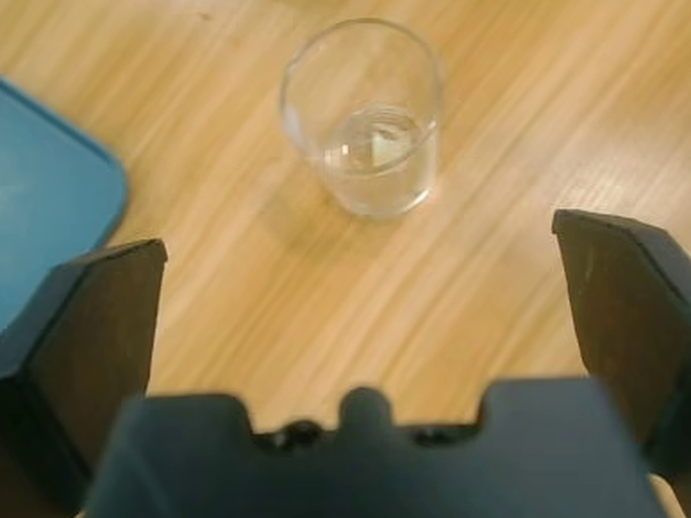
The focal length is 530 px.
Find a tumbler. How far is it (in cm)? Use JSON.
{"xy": [363, 136], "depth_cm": 31.5}
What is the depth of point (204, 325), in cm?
31.3
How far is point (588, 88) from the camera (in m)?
0.30
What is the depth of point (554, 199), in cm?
29.3
